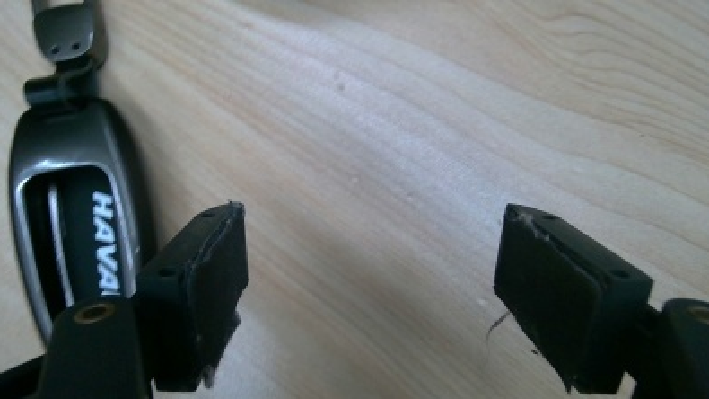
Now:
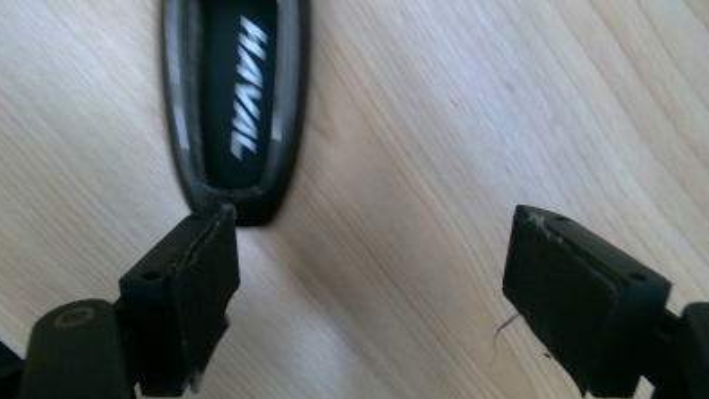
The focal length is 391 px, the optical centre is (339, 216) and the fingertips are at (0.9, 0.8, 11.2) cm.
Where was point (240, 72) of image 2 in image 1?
[98, 238]
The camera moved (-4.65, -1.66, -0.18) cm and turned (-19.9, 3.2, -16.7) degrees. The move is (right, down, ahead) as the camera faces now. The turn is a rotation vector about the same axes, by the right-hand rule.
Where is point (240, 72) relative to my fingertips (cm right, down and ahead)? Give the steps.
Match in image 1: (98, 238)
Lens distortion: small
Corrected for the turn = (98, 238) rotated by (19.9, -3.2, 16.7) degrees = (72, 15)
Parallax in x = 72 - 240 = -168 px
Pixels from centre = 72 - 339 = -267 px
Depth = (focal length * move right - pixels from centre * move ahead) / parallax = (391 * (-4.65) - (-267) * (-0.18)) / (-168) = (-1818.15 - 48.06) / (-168) = -1866.21 / (-168) = 11.1 cm
Right of the camera = (x - centre x) * depth / focal length = (240 - 339) * 11.1 / 391 = -2.8 cm
Down from the camera = (y - centre y) * depth / focal length = (72 - 216) * 11.1 / 391 = -4.1 cm
Offset = (right, down, depth) - fingertips = (-2.8, -4.1, 11.1) - (0.9, 0.8, 11.2) = (-3.7, -4.9, -0.1) cm
Between the fingers? no
